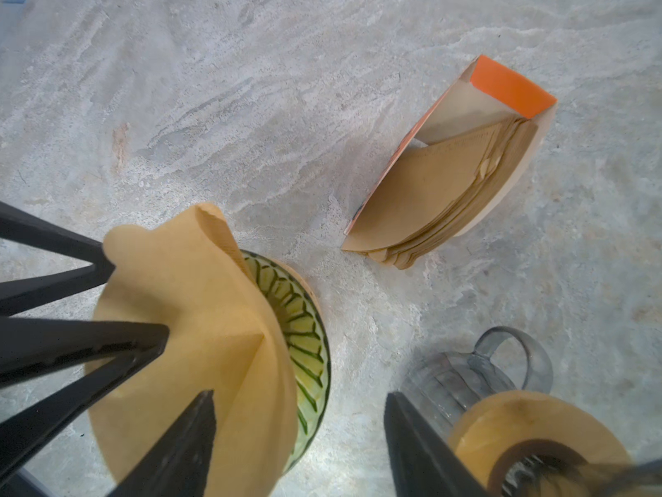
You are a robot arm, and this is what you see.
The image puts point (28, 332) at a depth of 7 centimetres.
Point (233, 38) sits 30 centimetres from the camera.
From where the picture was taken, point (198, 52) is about 30 centimetres away.
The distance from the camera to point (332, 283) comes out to 28 centimetres.
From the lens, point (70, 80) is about 29 centimetres away.
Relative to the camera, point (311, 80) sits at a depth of 30 centimetres.
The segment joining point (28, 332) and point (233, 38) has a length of 34 centimetres.
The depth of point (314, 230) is 28 centimetres.
